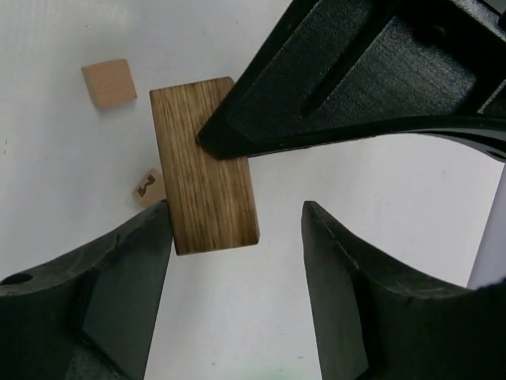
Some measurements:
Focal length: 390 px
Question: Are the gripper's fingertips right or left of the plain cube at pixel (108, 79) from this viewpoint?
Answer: right

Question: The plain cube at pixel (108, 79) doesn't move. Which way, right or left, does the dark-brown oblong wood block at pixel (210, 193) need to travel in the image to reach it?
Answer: left

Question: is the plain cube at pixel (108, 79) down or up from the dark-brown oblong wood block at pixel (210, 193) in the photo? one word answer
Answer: up

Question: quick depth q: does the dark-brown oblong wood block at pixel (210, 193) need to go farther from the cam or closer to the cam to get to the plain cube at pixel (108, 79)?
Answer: farther

